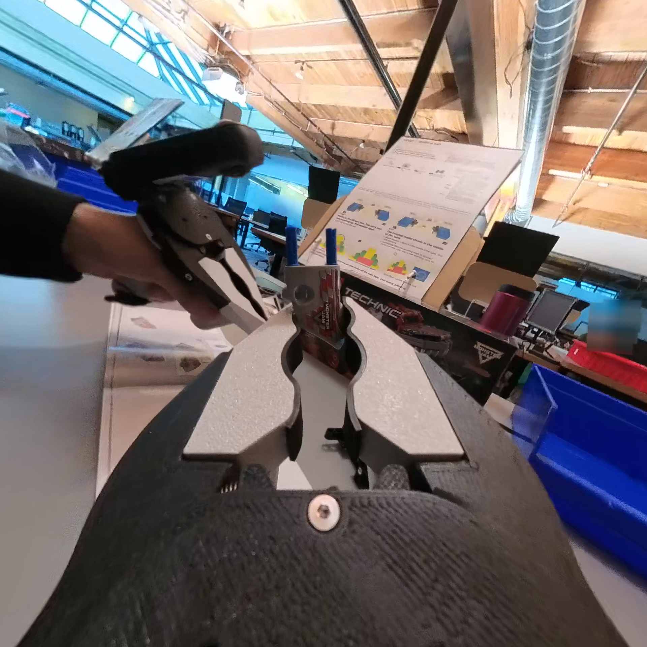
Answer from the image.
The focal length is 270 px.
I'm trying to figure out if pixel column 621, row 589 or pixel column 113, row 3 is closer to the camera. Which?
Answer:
Pixel column 621, row 589.
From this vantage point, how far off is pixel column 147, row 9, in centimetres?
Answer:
388 centimetres.
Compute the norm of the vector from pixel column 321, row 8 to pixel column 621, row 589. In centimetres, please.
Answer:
522 centimetres.
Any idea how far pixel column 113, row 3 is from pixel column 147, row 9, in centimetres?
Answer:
99 centimetres.
